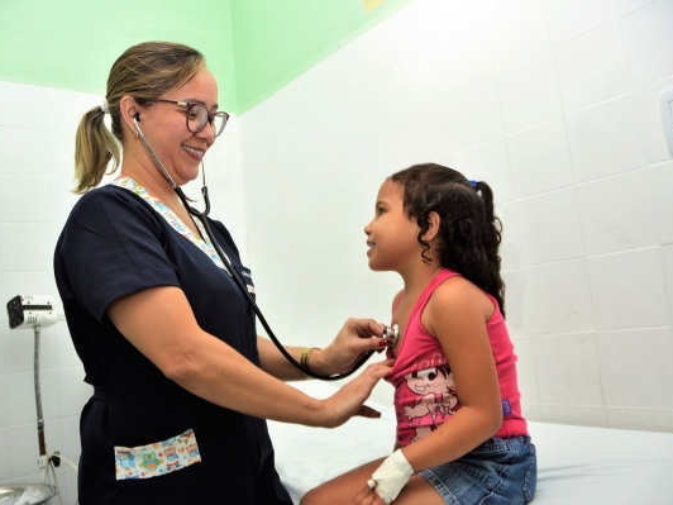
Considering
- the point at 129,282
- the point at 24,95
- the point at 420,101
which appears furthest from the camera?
the point at 24,95

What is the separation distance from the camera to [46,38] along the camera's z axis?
109 inches

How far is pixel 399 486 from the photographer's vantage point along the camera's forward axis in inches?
41.0

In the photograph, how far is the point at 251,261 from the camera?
329 centimetres

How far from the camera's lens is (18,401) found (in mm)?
2438

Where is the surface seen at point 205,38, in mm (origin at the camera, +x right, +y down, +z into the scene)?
(-777, -1268, 3314)

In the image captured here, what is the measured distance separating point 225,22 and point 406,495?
311 centimetres

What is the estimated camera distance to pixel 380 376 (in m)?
1.10

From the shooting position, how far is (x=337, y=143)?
265cm

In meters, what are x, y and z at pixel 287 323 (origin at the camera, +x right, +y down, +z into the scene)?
(-0.26, 0.38, 2.99)

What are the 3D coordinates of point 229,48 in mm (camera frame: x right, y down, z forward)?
(-652, -1240, 3407)

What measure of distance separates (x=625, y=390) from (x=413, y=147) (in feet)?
3.79

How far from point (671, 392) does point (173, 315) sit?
4.48 feet

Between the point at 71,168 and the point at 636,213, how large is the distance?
96.1 inches

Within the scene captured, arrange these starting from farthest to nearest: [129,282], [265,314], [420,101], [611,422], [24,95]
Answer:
[265,314]
[24,95]
[420,101]
[611,422]
[129,282]

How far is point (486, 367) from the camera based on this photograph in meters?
1.10

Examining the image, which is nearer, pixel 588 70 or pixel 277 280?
pixel 588 70

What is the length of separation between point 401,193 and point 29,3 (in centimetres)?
241

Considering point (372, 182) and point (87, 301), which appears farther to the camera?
point (372, 182)

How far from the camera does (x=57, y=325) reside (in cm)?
256

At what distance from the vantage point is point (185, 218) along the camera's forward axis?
3.99 ft

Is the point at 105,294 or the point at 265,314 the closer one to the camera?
the point at 105,294

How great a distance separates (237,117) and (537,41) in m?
1.99
